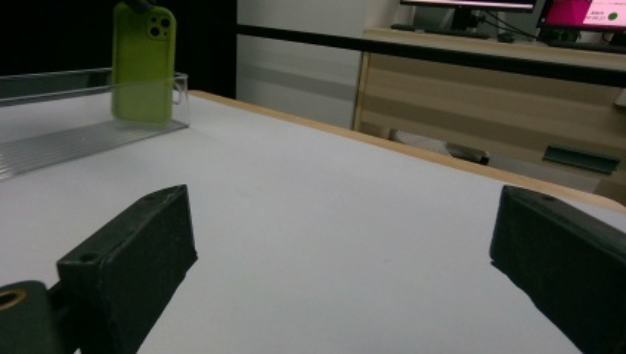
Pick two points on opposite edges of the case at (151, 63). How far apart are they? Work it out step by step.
Real span ≈ 7.8 cm
Opposite edges: (113, 62), (173, 65)
Apparent span = √((173 − 113)² + (65 − 62)²) = 60 px
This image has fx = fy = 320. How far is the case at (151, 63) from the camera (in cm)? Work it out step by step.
Depth = focal length × real span ÷ apparent span = 320 × 7.8 ÷ 60 = 41.6 cm
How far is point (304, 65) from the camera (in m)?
1.606
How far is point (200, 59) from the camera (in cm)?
143.9
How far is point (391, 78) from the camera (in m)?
1.446
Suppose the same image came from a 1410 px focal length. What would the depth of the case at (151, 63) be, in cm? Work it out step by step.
Depth = focal length × real span ÷ apparent span = 1410 × 7.8 ÷ 60 = 183.3 cm
